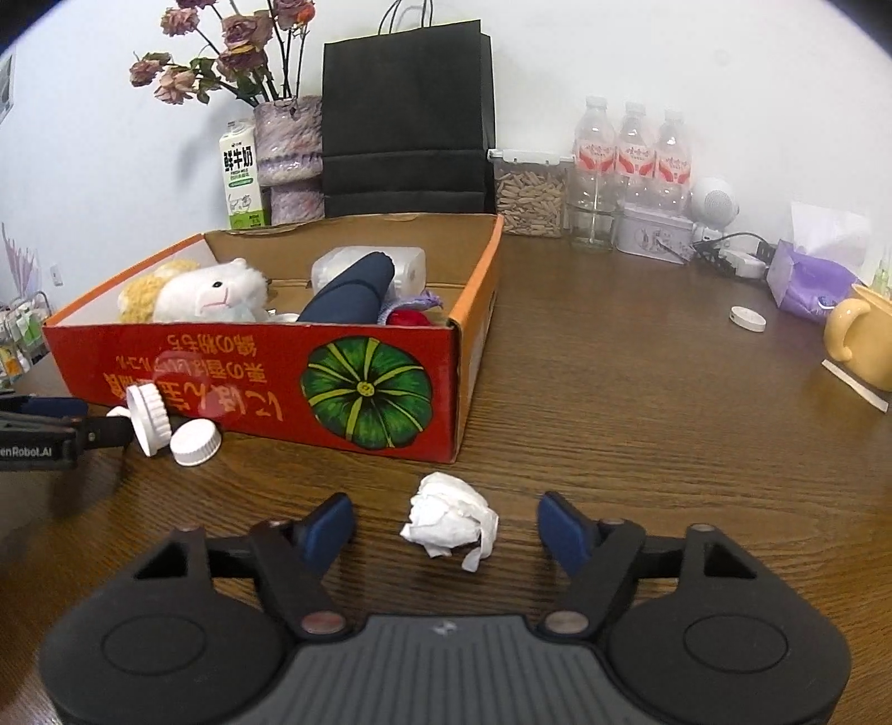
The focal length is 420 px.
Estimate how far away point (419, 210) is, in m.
0.559
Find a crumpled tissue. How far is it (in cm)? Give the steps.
Pixel: (450, 519)
Endpoints: (410, 503), (496, 538)
Span in pixels = sqrt((496 - 410)^2 + (538 - 503)^2) = 93 px
True span ≈ 3.4 cm
Depth = focal length * true span / span in pixels = 420 * 3.4 / 93 = 15.4 cm
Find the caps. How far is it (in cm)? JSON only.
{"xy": [163, 425], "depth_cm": 18.7}
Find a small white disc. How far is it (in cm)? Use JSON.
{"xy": [747, 319], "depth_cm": 32.1}
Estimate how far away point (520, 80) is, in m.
0.501
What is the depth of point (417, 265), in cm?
33.6
